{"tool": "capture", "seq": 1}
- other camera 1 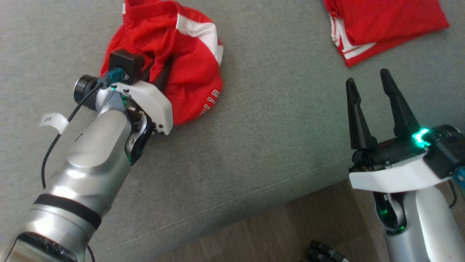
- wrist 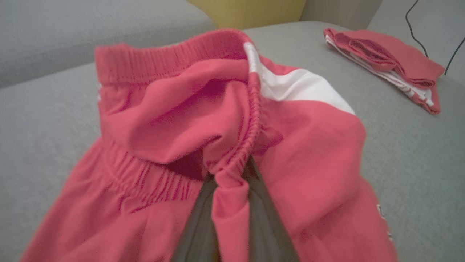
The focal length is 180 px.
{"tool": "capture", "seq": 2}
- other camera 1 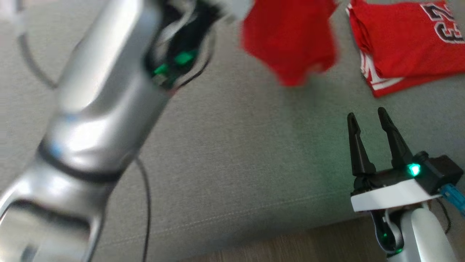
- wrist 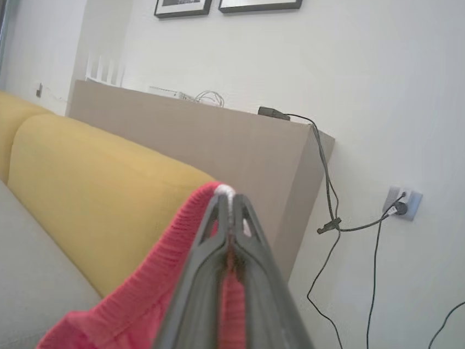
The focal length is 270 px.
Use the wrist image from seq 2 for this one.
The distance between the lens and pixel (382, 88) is 873 millimeters.
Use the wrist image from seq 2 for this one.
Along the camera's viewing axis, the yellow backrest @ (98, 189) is 761 millimeters out.
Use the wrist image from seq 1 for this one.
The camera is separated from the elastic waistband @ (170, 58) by 102 millimeters.
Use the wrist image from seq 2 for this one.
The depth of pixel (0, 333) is 462 millimeters.
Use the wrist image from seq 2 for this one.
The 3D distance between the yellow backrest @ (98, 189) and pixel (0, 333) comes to 393 millimeters.
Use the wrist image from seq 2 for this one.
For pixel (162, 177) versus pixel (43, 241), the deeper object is pixel (43, 241).
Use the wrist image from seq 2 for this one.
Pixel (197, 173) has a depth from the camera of 776 millimeters.
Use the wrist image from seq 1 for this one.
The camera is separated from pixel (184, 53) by 103 millimeters.
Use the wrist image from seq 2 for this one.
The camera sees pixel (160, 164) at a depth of 752 millimeters.
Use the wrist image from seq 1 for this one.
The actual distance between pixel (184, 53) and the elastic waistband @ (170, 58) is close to 8 millimeters.
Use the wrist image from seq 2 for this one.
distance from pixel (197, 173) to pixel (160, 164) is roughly 107 millimeters
